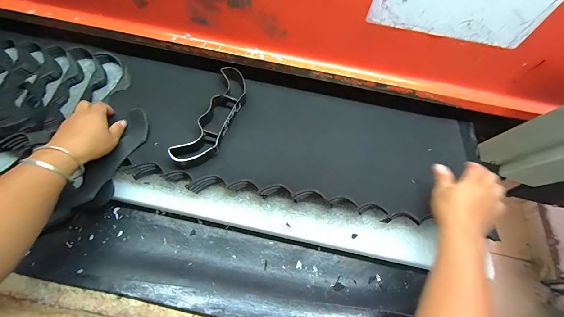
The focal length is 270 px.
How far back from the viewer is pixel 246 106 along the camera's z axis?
546mm

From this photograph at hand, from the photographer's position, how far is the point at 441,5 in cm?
40.6

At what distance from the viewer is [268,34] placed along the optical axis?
51.0 cm

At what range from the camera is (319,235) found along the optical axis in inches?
18.93

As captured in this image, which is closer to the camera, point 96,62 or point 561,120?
point 561,120

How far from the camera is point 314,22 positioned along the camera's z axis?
1.662 ft

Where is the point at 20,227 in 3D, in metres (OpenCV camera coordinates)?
(-0.328, 0.087, 0.341)

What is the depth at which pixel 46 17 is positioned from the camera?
529 mm

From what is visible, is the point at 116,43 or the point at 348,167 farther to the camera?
the point at 348,167

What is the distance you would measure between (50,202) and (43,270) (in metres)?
0.133

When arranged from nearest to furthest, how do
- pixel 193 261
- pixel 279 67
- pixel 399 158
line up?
1. pixel 193 261
2. pixel 279 67
3. pixel 399 158

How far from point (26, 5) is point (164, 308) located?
0.602 m

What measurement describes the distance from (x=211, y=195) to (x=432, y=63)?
553 millimetres

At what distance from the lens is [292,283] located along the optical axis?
0.462 m

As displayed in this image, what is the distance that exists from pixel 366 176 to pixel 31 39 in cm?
79.6

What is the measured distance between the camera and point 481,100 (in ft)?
1.727

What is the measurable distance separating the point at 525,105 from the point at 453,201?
0.305 meters

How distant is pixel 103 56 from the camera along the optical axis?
22.47 inches

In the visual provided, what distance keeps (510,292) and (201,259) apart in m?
1.909

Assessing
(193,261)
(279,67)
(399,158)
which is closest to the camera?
(193,261)

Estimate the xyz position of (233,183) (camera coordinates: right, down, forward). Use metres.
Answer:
(-0.084, 0.043, 0.472)

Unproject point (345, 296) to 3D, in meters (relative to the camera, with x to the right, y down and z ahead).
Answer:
(0.107, 0.233, 0.457)

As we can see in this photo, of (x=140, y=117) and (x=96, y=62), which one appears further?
(x=96, y=62)
